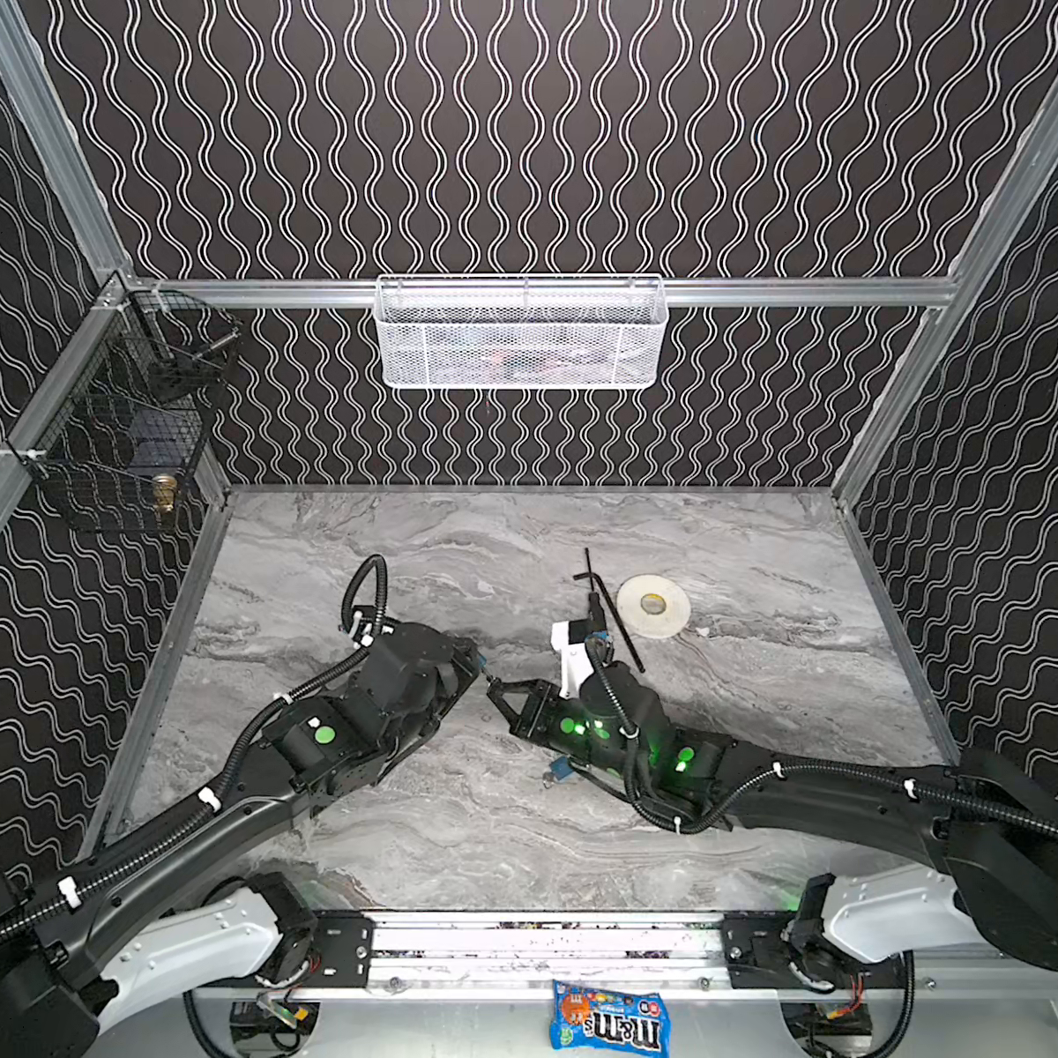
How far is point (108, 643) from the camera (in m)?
0.920
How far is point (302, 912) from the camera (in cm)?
67.1
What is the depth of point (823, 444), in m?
1.181
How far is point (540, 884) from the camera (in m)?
0.806
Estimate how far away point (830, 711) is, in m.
0.951
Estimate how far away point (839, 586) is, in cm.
109.0
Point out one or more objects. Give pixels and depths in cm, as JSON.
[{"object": "black wire basket", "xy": [116, 448], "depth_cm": 95.0}, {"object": "brass padlock in basket", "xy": [164, 482], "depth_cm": 82.4}]
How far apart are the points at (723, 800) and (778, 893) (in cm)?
35.1
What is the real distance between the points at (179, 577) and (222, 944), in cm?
71.4
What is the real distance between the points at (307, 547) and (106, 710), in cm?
38.6
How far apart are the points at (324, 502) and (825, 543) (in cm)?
89.6
